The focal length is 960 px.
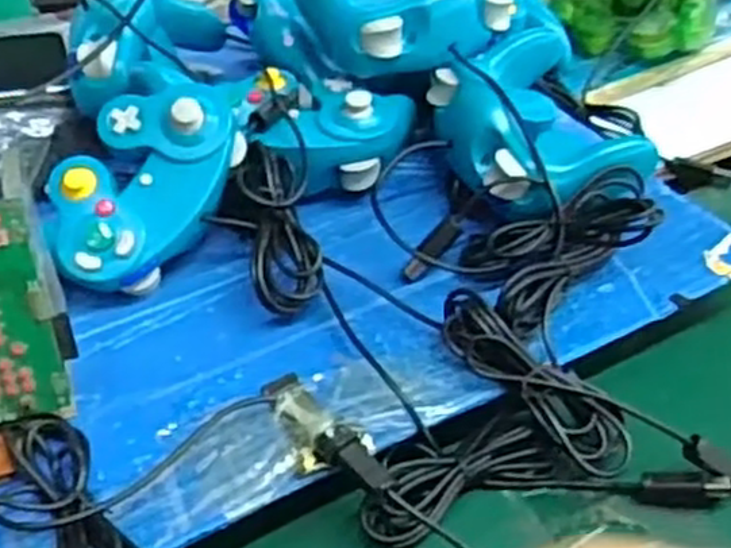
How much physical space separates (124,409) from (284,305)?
100mm

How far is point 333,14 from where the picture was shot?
60.3 cm

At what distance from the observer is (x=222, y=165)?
21.47 inches

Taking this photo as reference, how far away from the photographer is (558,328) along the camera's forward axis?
0.517 metres

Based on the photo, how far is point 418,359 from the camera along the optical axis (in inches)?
19.82

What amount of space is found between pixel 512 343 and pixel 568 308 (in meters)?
0.058

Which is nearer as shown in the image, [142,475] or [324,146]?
[142,475]

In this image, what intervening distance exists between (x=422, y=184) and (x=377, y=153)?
0.057 meters

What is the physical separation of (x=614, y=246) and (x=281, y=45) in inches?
10.14

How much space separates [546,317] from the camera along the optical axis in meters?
0.510

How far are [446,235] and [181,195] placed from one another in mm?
150

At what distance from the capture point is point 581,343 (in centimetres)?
51.0

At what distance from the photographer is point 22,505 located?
429 mm

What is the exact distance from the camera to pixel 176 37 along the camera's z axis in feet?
2.316

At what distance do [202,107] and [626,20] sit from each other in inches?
15.53

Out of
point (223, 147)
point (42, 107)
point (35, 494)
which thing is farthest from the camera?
point (42, 107)

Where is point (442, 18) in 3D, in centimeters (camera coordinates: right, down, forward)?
(4.8, -15.9, 59.9)

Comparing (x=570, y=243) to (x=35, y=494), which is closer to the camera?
(x=35, y=494)

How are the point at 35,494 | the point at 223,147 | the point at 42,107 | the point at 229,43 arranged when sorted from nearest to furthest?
the point at 35,494 → the point at 223,147 → the point at 42,107 → the point at 229,43

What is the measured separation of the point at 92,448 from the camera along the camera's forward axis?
0.469m

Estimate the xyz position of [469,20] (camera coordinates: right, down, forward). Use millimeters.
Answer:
(66, -161, 612)

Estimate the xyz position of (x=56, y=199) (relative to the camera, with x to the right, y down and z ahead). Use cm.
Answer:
(-17.1, -4.1, 53.3)

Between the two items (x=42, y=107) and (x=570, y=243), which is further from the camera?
(x=42, y=107)
